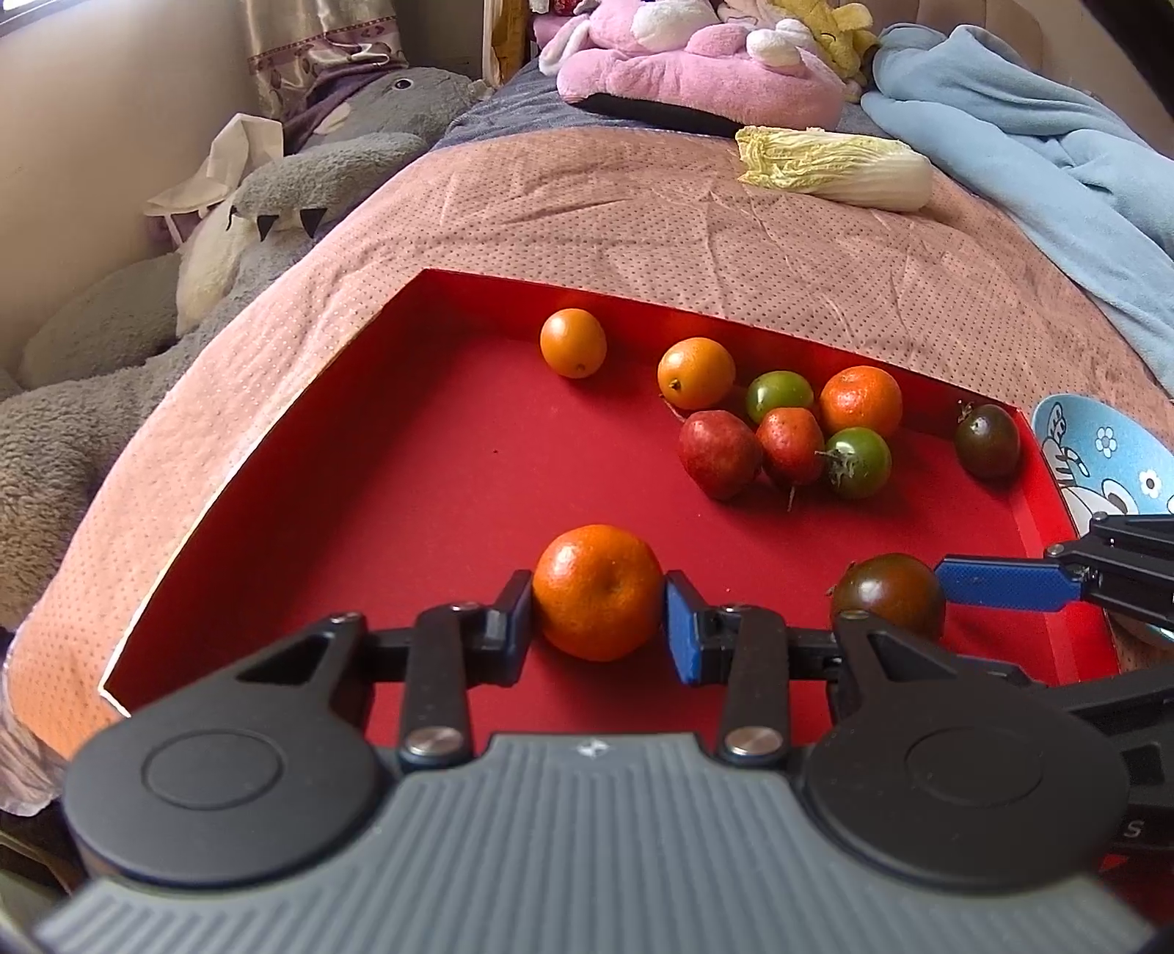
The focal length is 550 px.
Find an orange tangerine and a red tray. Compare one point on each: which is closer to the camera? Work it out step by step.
Orange tangerine: at (596, 591), depth: about 13.7 cm
Red tray: at (456, 456), depth: about 21.5 cm
Comparison: 13.7 < 21.5
Closer: orange tangerine
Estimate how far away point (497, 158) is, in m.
0.45
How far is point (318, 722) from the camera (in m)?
0.06
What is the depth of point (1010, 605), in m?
0.14
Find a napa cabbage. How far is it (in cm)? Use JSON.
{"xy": [837, 167], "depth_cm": 43.4}
